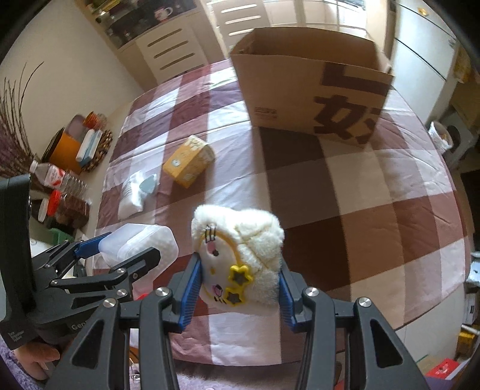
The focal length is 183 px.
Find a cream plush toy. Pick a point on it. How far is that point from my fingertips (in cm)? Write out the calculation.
Where the fingertips would meet: pixel (240, 258), depth ≈ 12.9 cm
Cream plush toy: pixel (240, 254), depth ≈ 8.9 cm
Forward = object depth - fingertip depth = 8.9 - 12.9 = -4.0 cm
Right of the fingertips ≈ 0.0 cm
Down from the fingertips ≈ -1.3 cm
Straight-line distance = √(forward² + right² + down²) = √((-4.0)² + 0.0² + (-1.3)²) = 4.2 cm
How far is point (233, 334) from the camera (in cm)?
22.2
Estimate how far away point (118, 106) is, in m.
0.852
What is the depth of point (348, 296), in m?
0.203
